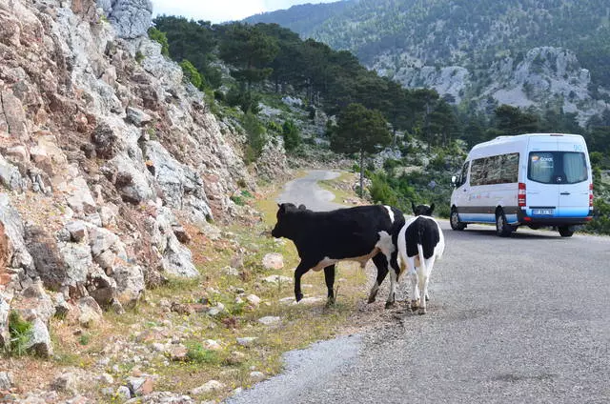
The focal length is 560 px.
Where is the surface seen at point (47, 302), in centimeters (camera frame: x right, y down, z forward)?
(-319, 124, 695)

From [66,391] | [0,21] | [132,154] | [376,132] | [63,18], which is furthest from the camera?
[376,132]

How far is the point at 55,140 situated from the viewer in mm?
11047

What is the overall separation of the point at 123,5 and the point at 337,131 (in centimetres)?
3278

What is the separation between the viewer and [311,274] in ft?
44.0

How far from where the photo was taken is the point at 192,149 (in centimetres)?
2659

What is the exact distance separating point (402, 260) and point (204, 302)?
3.61 meters

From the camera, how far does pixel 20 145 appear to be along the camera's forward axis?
9203 millimetres

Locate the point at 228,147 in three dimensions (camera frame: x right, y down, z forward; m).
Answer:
(-5.63, -4.02, 41.22)

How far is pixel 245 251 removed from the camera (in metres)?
15.5

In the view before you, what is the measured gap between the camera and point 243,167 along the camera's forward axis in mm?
42344

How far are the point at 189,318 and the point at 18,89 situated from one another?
18.9ft

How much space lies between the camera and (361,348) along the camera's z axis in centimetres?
722

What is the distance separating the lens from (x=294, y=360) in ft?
22.7

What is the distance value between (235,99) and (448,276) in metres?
64.6

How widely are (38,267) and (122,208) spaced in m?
3.72

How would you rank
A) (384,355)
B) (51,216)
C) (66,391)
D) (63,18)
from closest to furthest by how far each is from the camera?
(66,391) → (384,355) → (51,216) → (63,18)

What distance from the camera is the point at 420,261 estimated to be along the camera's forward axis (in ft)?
28.3

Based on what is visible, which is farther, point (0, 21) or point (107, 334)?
point (0, 21)

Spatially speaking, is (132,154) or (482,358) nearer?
(482,358)

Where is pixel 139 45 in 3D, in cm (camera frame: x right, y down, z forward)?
(-1131, -1073, 3847)

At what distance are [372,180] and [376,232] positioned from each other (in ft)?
172

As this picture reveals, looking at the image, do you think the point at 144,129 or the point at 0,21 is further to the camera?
the point at 144,129
